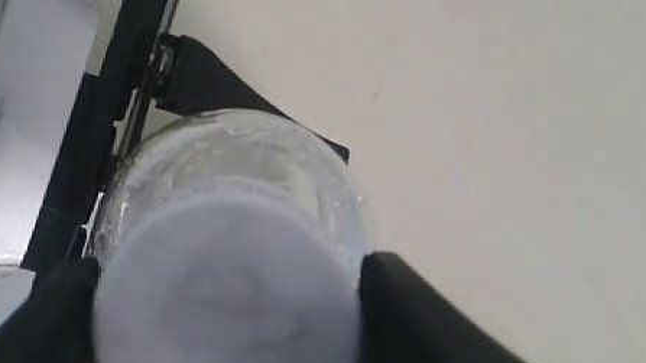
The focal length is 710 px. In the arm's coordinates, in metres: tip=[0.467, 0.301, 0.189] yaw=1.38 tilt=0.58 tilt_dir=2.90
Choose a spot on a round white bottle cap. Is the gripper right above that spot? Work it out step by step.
Round white bottle cap: at (224, 347)
Where the gripper would land: (231, 308)
Gap right in the image ≈ -0.002 m
Gap up in the image ≈ -0.004 m
Image right, in the arm's axes = (cos(yaw), sin(yaw)) = (cos(1.38), sin(1.38)) = (0.190, 0.982)
Image up, in the arm's axes = (-sin(yaw), cos(yaw)) = (-0.982, 0.190)
Move = gap right * image right + gap up * image up = -0.002 * (0.190, 0.982) + (-0.004) * (-0.982, 0.190) = (0.004, -0.003) m
New position = tip + move = (0.467, 0.301) + (0.004, -0.003) = (0.471, 0.298) m
Distance to move = sqrt(0.004^2 + (-0.003)^2) = 0.005 m
Lined up (within 0.02 m)? 0.005 < 0.02, so yes
